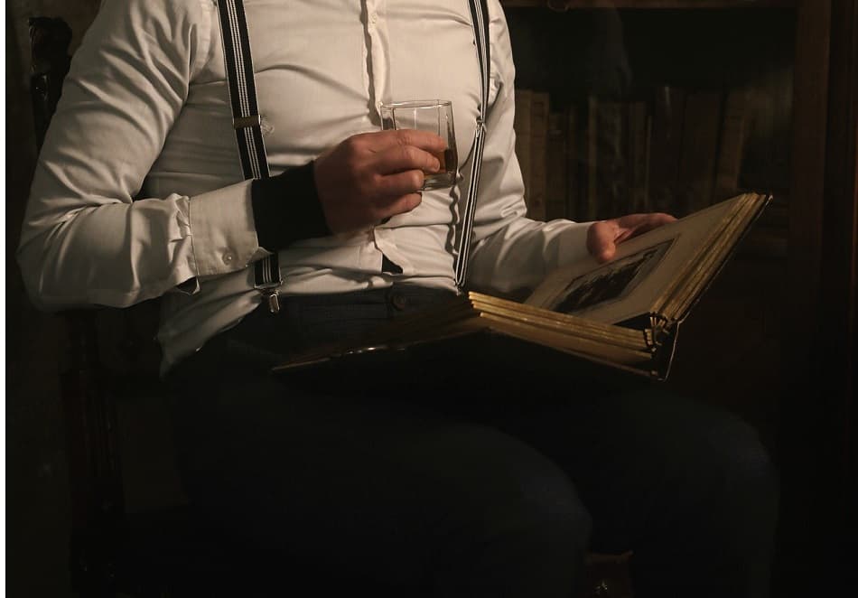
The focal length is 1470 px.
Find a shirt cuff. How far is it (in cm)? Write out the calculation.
Position in the image: (223, 230)
Opposite edges: (220, 274), (224, 187)
Size in pixels = √((224 - 220)² + (274 - 187)²) = 87 px
Real size ≈ 8.5 cm
Distance from the camera = focal length · real size / size in pixels = 1470 · 8.5 / 87 = 143.6 cm
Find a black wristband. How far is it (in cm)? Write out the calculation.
Position in the image: (287, 208)
Opposite edges: (276, 250), (299, 166)
Size in pixels = √((299 - 276)² + (250 - 166)²) = 87 px
Real size ≈ 8.5 cm
Distance from the camera = focal length · real size / size in pixels = 1470 · 8.5 / 87 = 143.6 cm
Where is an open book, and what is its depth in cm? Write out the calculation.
Position in the image: (588, 298)
Opposite edges: (277, 370), (769, 200)
Size in pixels = √((769 - 277)² + (370 - 200)²) = 521 px
Real size ≈ 44.8 cm
Distance from the camera = focal length · real size / size in pixels = 1470 · 44.8 / 521 = 126.4 cm
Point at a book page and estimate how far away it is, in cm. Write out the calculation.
Position in the image: (629, 270)
Opposite edges: (528, 304), (736, 203)
Size in pixels = √((736 - 528)² + (304 - 203)²) = 231 px
Real size ≈ 21.7 cm
Distance from the camera = focal length · real size / size in pixels = 1470 · 21.7 / 231 = 138.1 cm
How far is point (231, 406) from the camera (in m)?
1.380
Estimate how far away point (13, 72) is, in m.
1.915
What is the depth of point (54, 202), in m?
1.460
